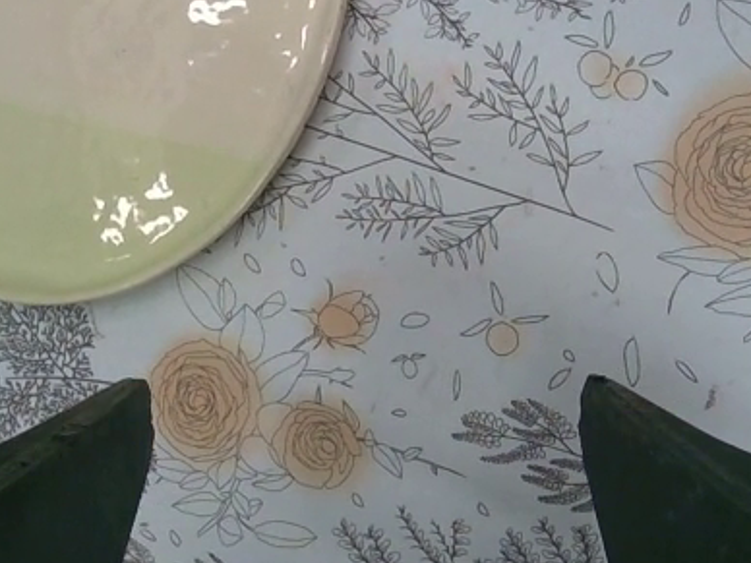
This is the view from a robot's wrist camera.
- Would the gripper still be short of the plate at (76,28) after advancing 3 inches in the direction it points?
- yes
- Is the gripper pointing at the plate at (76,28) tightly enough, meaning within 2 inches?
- no
